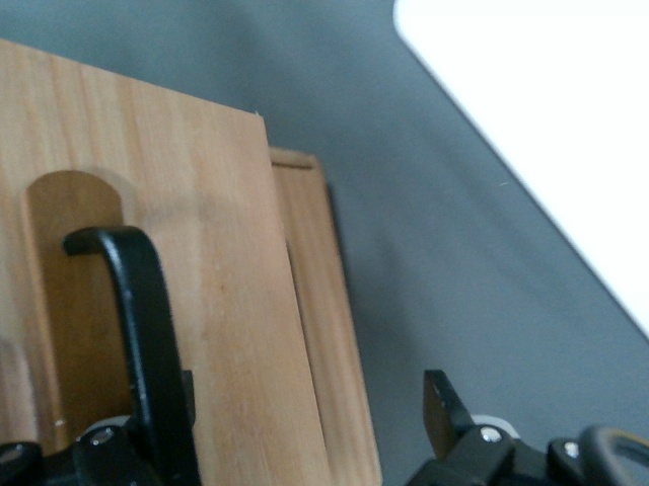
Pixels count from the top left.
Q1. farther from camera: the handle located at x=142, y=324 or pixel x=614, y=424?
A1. pixel x=614, y=424

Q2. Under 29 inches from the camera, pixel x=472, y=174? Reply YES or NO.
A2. YES

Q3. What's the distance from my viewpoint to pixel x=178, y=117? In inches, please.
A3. 7.1

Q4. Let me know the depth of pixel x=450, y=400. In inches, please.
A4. 4.5

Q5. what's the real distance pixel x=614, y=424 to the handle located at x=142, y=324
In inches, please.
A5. 12.8

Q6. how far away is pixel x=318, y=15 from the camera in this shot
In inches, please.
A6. 15.0

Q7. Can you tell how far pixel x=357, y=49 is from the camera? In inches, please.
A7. 14.2

